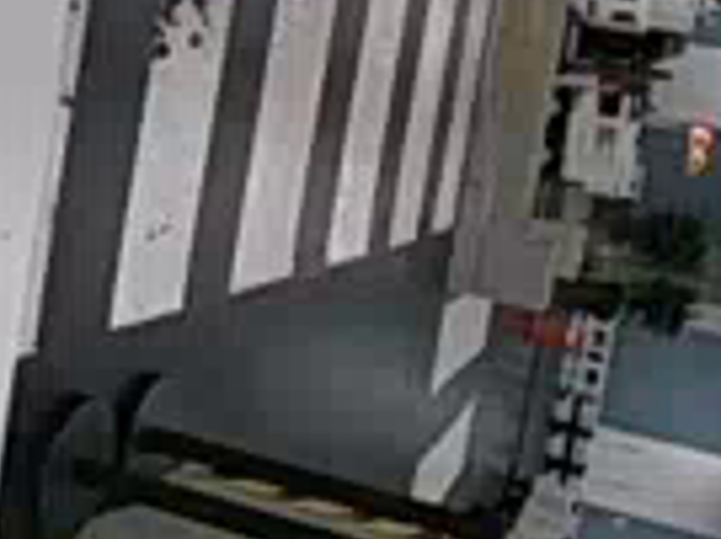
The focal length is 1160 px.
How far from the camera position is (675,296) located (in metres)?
14.074

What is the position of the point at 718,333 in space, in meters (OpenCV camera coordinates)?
(4.011, 0.681, 14.109)

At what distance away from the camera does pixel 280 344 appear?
3.908 meters

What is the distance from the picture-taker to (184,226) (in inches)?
113.95

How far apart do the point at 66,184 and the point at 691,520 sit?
1331.6 centimetres

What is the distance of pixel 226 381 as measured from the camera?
11.361 feet

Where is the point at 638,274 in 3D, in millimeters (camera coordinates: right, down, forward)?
(3147, 18, 14102)

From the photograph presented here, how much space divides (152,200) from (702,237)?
1201.5 centimetres

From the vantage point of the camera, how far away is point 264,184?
3399 mm

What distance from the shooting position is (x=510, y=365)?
36.008 feet

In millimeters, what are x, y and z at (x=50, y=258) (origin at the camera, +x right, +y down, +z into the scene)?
(-616, -20, 2256)

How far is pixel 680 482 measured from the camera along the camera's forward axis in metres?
14.471

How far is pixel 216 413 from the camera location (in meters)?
3.419

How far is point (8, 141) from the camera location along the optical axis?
0.640m

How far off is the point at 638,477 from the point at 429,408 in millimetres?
8214

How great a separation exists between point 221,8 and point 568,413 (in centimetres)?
1230.4

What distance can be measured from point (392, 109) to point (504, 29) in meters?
2.288
